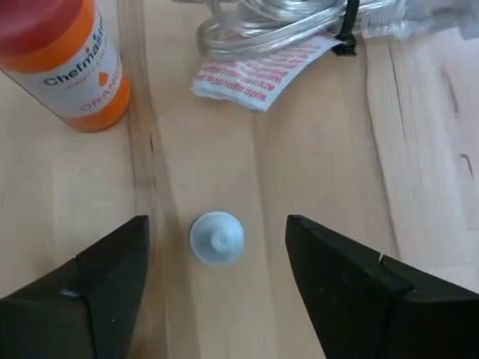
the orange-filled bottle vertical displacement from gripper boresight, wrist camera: 60 millimetres up
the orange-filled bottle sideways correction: 46 millimetres left
